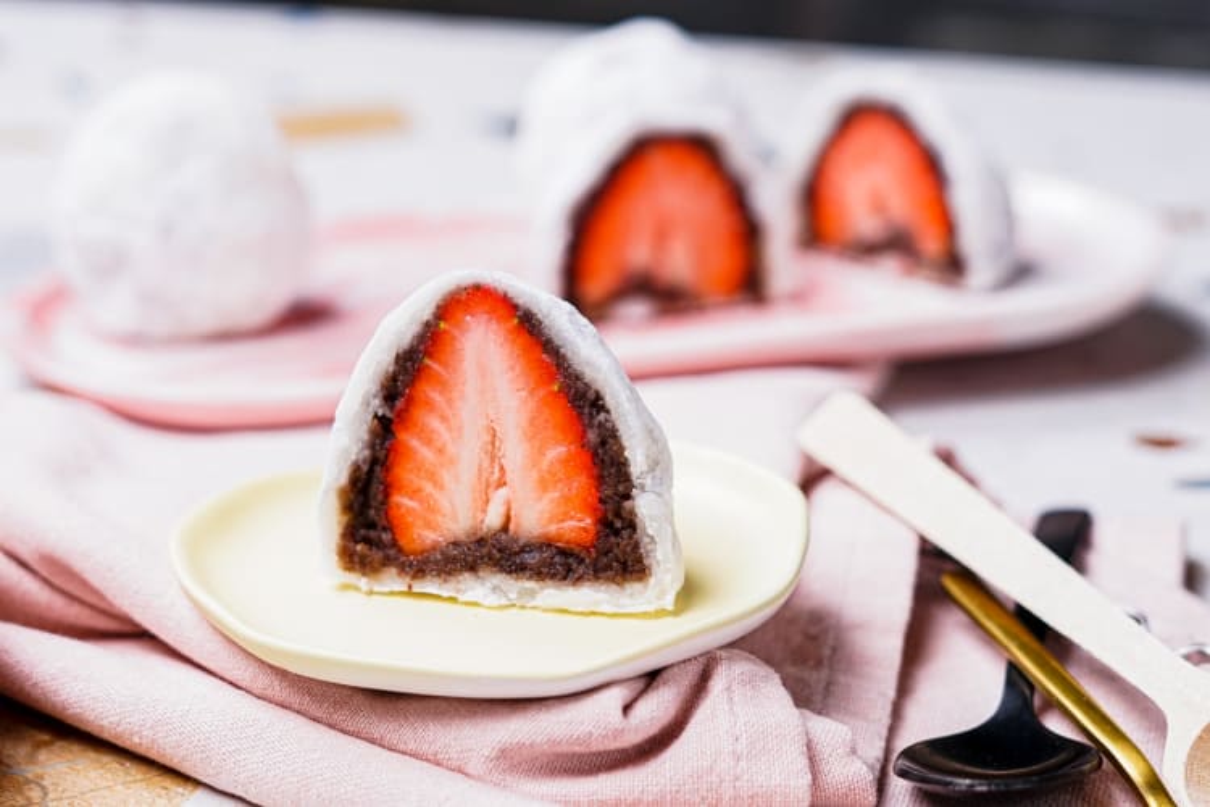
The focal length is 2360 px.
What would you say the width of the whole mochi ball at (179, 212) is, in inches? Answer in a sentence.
The whole mochi ball at (179, 212) measures 2.2 in across.
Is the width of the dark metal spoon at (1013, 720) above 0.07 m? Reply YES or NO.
NO.
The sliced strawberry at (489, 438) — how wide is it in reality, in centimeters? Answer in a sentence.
The true width of the sliced strawberry at (489, 438) is 3.1 cm.
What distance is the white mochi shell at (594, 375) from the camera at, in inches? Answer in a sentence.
Looking through the camera, the white mochi shell at (594, 375) is about 14.4 in away.
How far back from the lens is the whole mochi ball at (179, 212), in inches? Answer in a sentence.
Along the camera's viewing axis, the whole mochi ball at (179, 212) is 20.2 in out.
